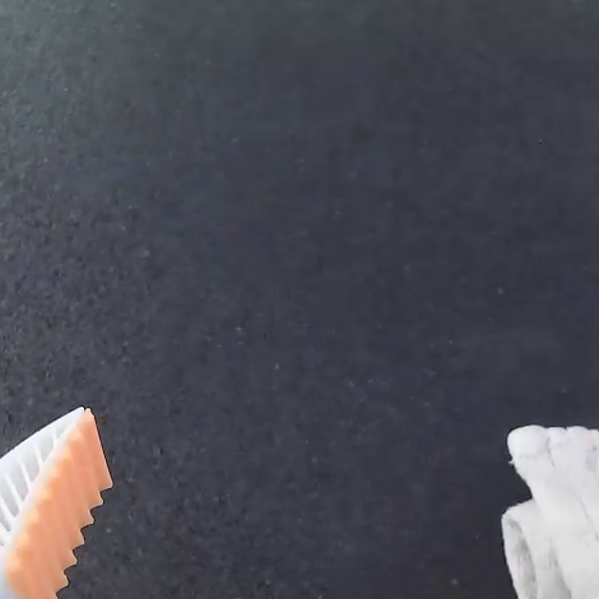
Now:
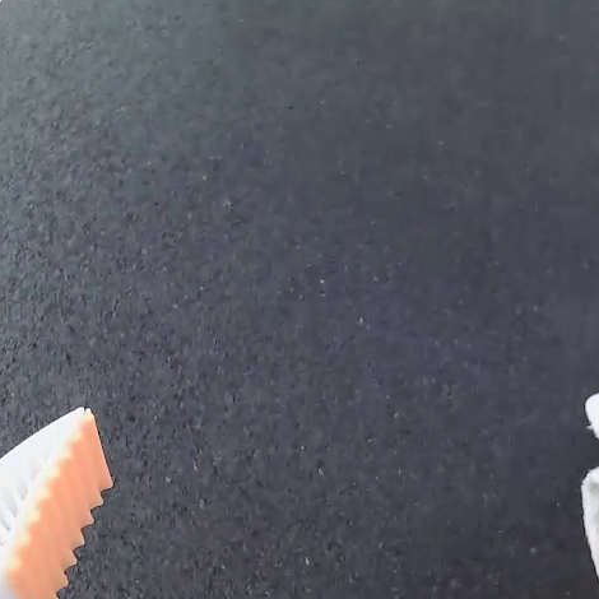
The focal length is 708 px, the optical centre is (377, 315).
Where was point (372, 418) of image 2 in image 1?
[292, 464]
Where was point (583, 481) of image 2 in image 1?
[503, 515]
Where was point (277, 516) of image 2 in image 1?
[210, 562]
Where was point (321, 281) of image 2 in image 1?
[238, 329]
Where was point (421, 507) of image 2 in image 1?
[343, 547]
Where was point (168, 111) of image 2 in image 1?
[88, 161]
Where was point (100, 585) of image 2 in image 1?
out of view
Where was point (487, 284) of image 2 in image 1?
[400, 321]
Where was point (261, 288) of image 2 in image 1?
[182, 341]
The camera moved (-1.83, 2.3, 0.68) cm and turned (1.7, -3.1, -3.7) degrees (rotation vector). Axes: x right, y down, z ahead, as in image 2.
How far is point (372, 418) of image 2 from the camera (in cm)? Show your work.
Match in image 1: (292, 464)
Lens distortion: small
Without the rotation = (292, 464) rotated by (-1.7, 3.1, 3.7) degrees = (320, 481)
Disparity in y = 481 - 418 = 63 px
Pixels from centre = 481 - 315 = 166 px
Depth = (focal length * move down - pixels from centre * move ahead) / disparity = (708 * 2.3 - 166 * 0.68) / 63 = (1628.4 - 112.88) / 63 = 1515.52 / 63 = 24.1 cm
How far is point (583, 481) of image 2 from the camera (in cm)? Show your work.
Match in image 1: (503, 515)
Lens distortion: too large to triangulate
Depth by eye ≈ 22.3 cm
